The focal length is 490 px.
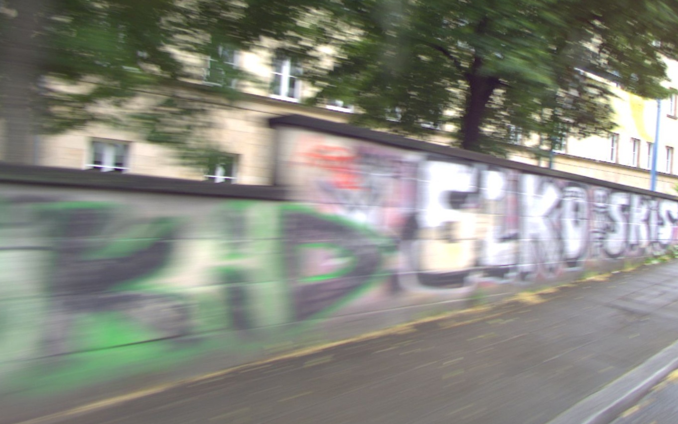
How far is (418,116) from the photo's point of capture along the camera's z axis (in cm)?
934

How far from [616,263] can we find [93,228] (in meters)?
8.07

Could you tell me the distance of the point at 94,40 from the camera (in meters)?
3.71

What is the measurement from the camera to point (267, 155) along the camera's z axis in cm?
401

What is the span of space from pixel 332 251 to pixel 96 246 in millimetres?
1775

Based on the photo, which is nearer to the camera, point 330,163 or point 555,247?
point 330,163

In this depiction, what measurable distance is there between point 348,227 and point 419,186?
102 cm

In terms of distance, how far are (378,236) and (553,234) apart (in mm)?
3364

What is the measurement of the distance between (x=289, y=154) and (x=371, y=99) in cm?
602

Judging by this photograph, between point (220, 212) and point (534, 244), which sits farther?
point (534, 244)

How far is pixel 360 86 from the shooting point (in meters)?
8.96

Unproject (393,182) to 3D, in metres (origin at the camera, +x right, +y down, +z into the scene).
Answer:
(0.51, -0.26, 4.57)

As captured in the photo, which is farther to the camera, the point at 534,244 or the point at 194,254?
the point at 534,244

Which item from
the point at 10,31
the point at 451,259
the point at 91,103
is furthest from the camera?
the point at 91,103

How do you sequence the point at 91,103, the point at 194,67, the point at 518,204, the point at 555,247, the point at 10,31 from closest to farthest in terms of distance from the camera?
the point at 10,31 → the point at 194,67 → the point at 518,204 → the point at 555,247 → the point at 91,103

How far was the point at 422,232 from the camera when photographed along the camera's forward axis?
4.83m

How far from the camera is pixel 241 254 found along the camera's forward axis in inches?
142

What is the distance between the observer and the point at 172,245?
128 inches

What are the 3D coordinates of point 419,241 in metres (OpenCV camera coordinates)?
(0.80, 0.28, 4.84)

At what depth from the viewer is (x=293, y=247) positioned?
3.91 meters

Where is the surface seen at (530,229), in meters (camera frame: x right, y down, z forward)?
(2.48, 0.21, 6.23)

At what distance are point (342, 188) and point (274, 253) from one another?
83cm

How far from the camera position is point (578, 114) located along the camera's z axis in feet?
26.6
